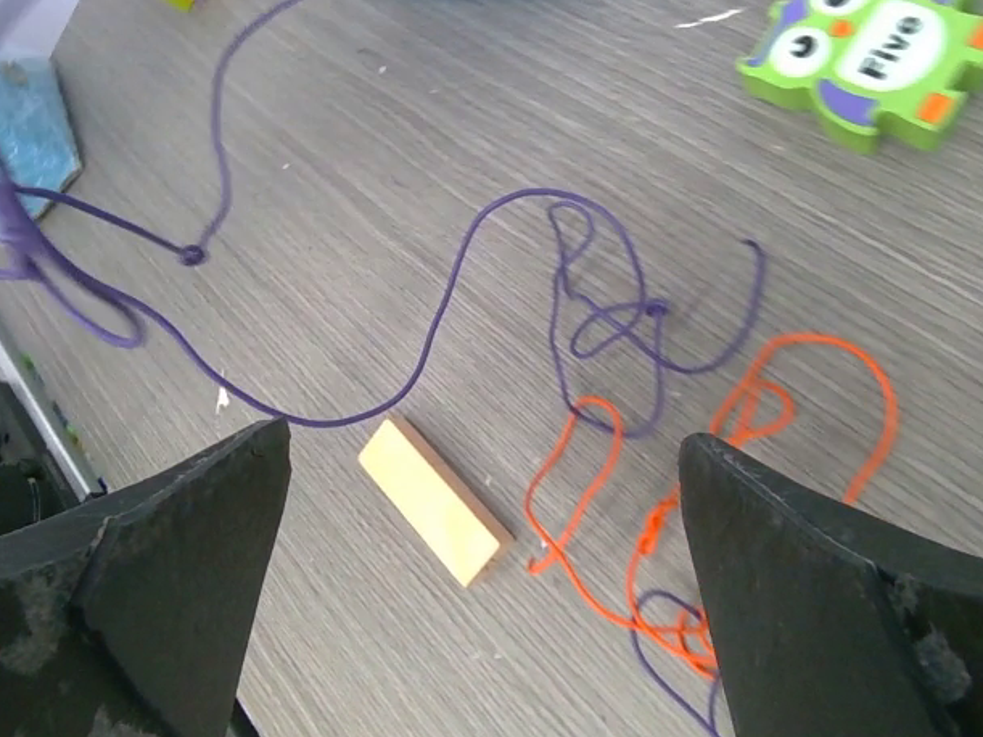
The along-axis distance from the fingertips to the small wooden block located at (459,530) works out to 1.7 inches.
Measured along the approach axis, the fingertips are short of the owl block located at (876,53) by 5.4 inches.
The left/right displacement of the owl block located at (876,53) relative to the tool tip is 4.9 inches right.
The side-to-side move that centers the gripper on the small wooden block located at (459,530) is 0.4 inches left.
